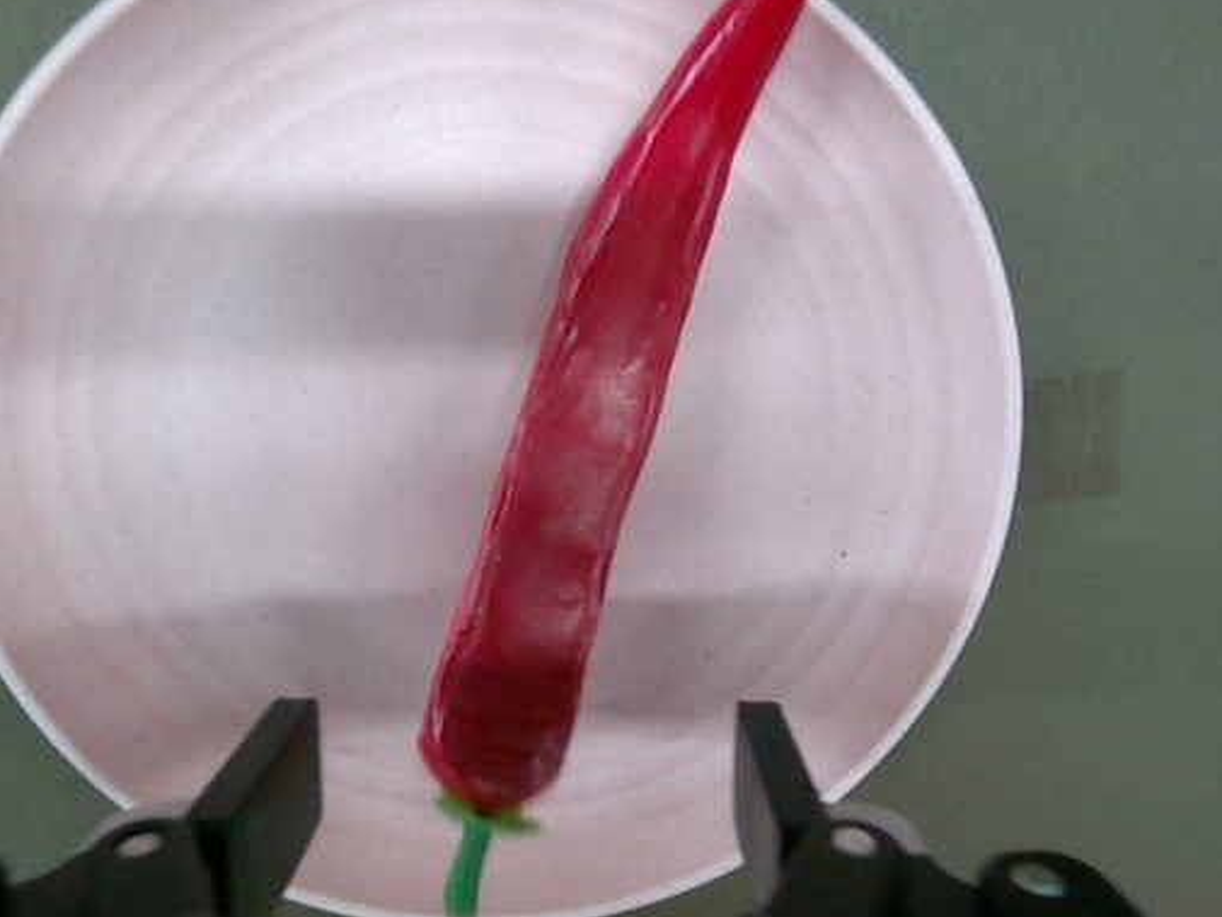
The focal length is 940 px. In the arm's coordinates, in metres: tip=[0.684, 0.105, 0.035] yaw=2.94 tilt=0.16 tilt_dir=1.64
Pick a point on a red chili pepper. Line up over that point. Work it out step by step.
Red chili pepper: at (603, 400)
Where the gripper would land: (528, 688)
Offset right in the image ≈ 0.015 m
Offset up in the image ≈ 0.055 m
Image right, in the arm's axes = (cos(yaw), sin(yaw)) = (cos(2.94), sin(2.94)) = (-0.980, 0.200)
Image up, in the arm's axes = (-sin(yaw), cos(yaw)) = (-0.200, -0.980)
Move = offset right × image right + offset up × image up = 0.015 × (-0.980, 0.200) + 0.055 × (-0.200, -0.980) = (-0.026, -0.051) m
Goal = tip + move = (0.684, 0.105) + (-0.026, -0.051) = (0.658, 0.054) m
Distance to move = √((-0.026)² + (-0.051)²) = 0.057 m
Lined up before moving (within 0.02 m)? 0.057 ≥ 0.02, so no
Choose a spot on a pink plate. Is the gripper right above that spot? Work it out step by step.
Pink plate: at (170, 400)
Where the gripper would land: (528, 688)
Offset right in the image ≈ -0.068 m
Offset up in the image ≈ 0.054 m
Image right, in the arm's axes = (cos(yaw), sin(yaw)) = (cos(2.94), sin(2.94)) = (-0.980, 0.200)
Image up, in the arm's axes = (-sin(yaw), cos(yaw)) = (-0.200, -0.980)
Move = offset right × image right + offset up × image up = -0.068 × (-0.980, 0.200) + 0.054 × (-0.200, -0.980) = (0.056, -0.067) m
Goal = tip + move = (0.684, 0.105) + (0.056, -0.067) = (0.740, 0.038) m
Distance to move = √(0.056² + (-0.067)²) = 0.087 m
Lined up (within 0.02 m)? 0.087 ≥ 0.02, so no
